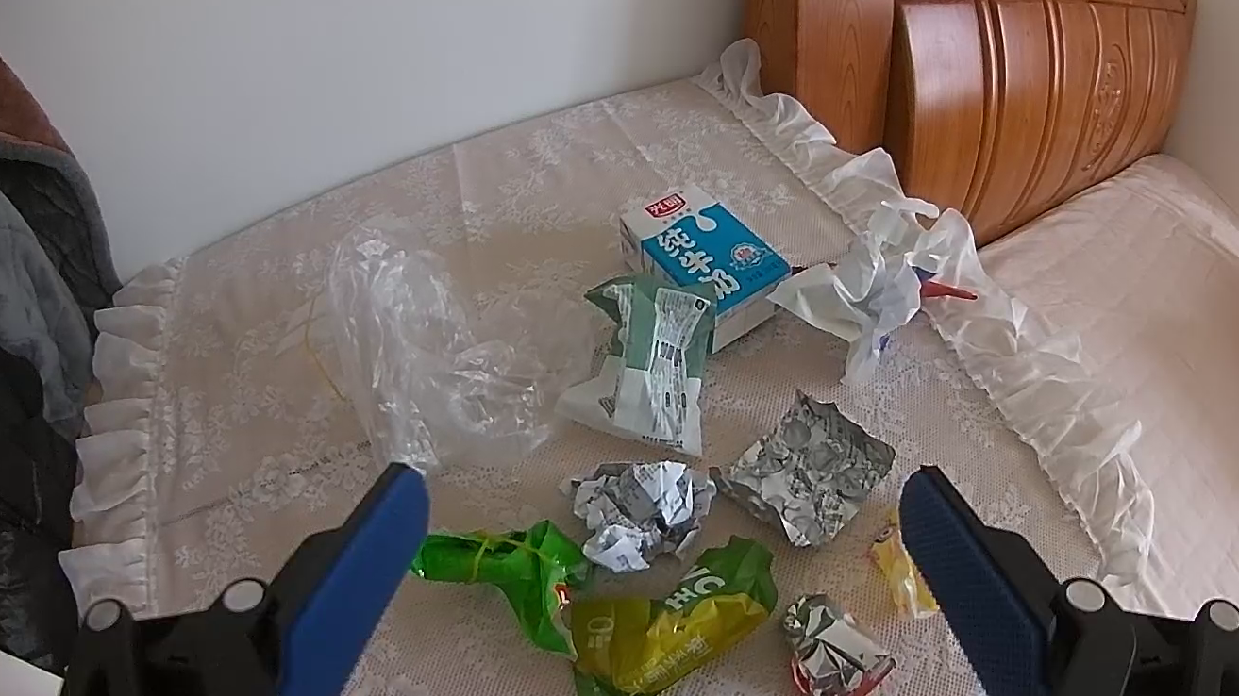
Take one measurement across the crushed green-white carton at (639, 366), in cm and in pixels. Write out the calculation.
True span ≈ 8.9 cm
Edge pixels: (628, 438), (654, 277)
Span in pixels = √((654 - 628)² + (438 - 277)²) = 163 px
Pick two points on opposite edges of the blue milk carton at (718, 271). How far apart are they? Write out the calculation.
True span ≈ 11.1 cm
Edge pixels: (650, 202), (765, 319)
Span in pixels = √((765 - 650)² + (319 - 202)²) = 164 px
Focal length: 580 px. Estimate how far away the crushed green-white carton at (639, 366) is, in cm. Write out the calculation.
Distance from the camera = focal length · true span / span in pixels = 580 · 8.9 / 163 = 31.7 cm
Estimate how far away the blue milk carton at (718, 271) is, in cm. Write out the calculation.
Distance from the camera = focal length · true span / span in pixels = 580 · 11.1 / 164 = 39.3 cm
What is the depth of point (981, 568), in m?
0.075
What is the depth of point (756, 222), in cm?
44.6
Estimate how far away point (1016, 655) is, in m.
0.061
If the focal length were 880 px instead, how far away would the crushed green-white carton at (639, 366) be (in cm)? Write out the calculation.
Distance from the camera = focal length · true span / span in pixels = 880 · 8.9 / 163 = 48.0 cm
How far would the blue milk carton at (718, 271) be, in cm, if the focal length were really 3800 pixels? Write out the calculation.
Distance from the camera = focal length · true span / span in pixels = 3800 · 11.1 / 164 = 257.2 cm
